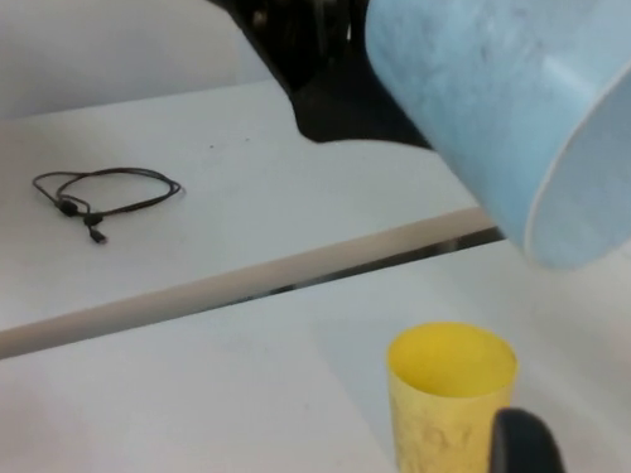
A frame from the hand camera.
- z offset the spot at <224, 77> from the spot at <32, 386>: 3 feet.
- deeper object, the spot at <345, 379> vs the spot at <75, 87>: The spot at <75, 87>.
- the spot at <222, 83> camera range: 5 feet.
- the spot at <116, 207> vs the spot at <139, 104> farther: The spot at <139, 104>.
